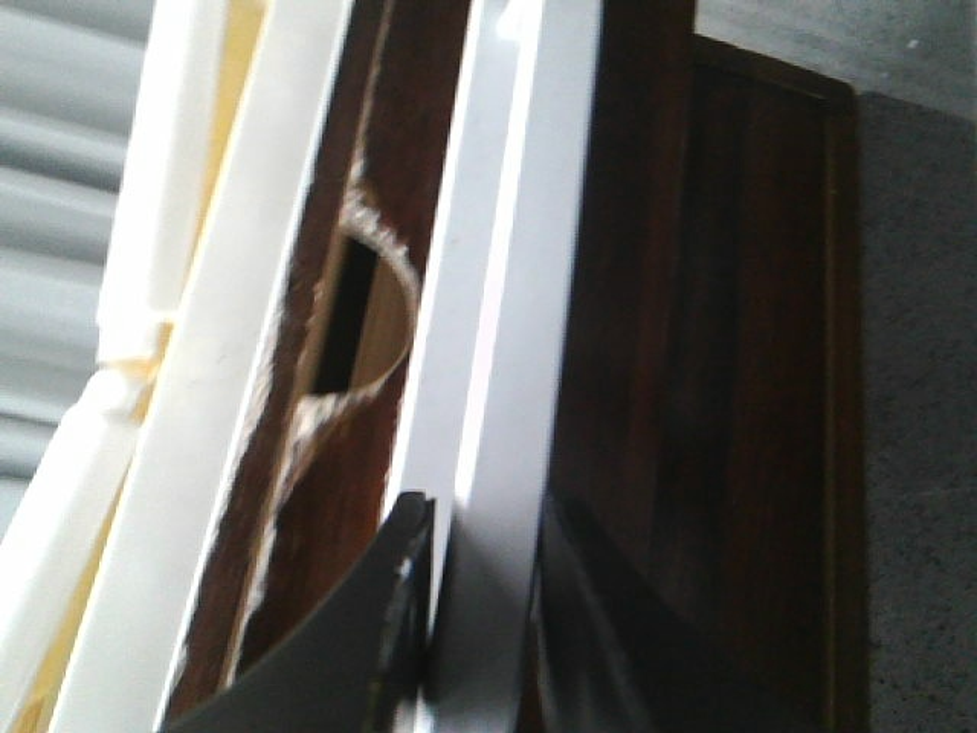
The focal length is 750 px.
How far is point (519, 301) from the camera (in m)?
0.109
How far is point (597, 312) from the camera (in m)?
0.175
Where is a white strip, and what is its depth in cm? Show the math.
Position in the image: (124, 665)
Edges: (167, 357), (258, 384)
Apparent size = sqrt((258 - 167)**2 + (384 - 357)**2) = 95 px
Real size ~ 2.9 cm
Depth = focal length * real size / apparent size = 750 * 2.9 / 95 = 22.9 cm
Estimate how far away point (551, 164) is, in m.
0.121
